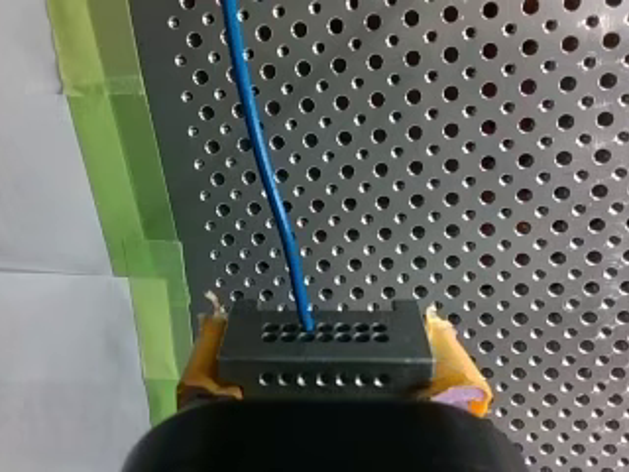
Q1. Any perforated counter in view? Write 1 for yes and 0 for no.
A1. 1

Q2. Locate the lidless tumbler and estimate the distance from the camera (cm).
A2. not visible

Q3. At what distance from the camera does the spot at pixel <626, 103> appear in cm? A rough figure will do.
A3. 32 centimeters

